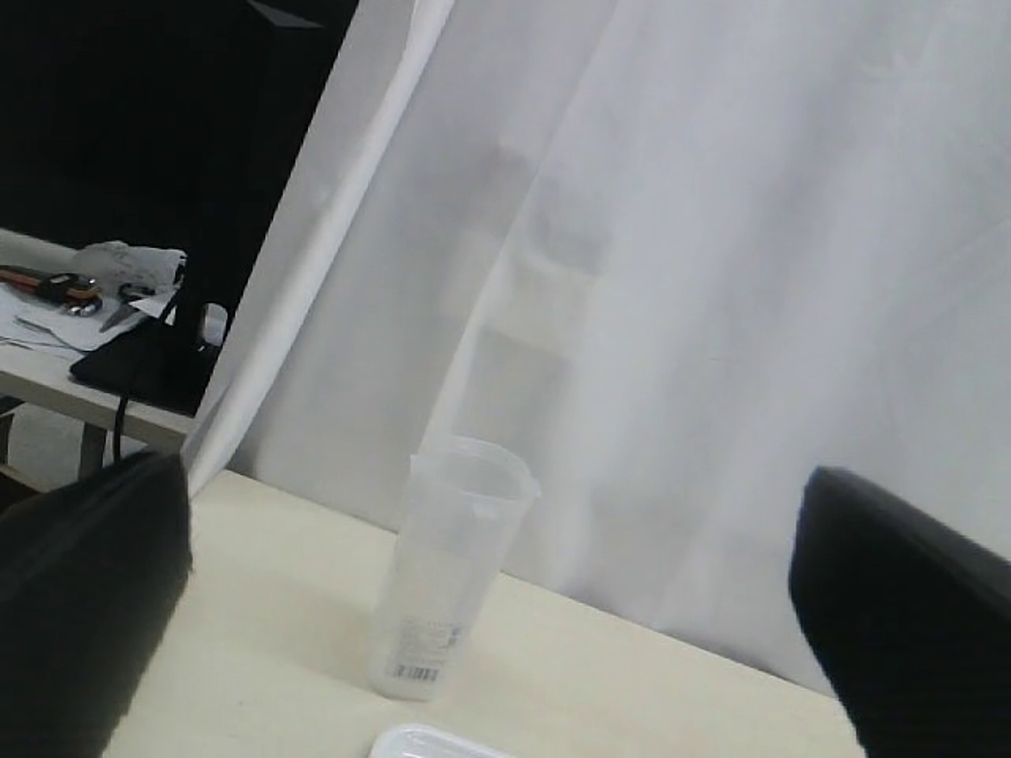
Based on the photo, the length of the translucent plastic container near column 471, row 540 is estimated at 7.2in.
The translucent plastic container near column 471, row 540 is roughly 2.6in across.
